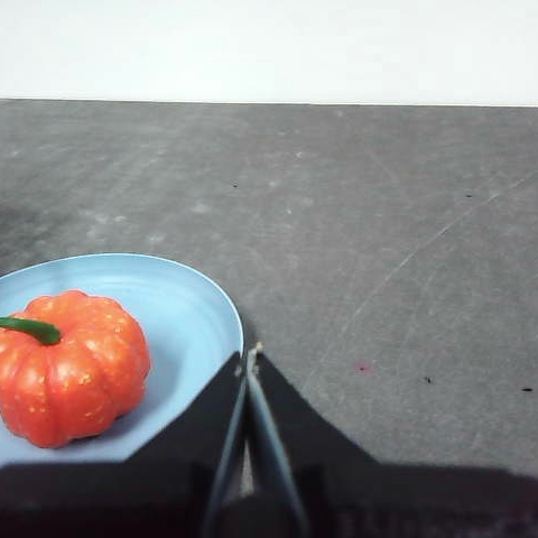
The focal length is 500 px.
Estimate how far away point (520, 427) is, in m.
0.260
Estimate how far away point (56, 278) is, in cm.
36.1
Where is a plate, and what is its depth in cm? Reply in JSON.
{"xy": [184, 304], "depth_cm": 34.3}
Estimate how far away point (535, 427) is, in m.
0.260
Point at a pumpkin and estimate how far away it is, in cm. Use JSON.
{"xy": [67, 365], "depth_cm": 23.6}
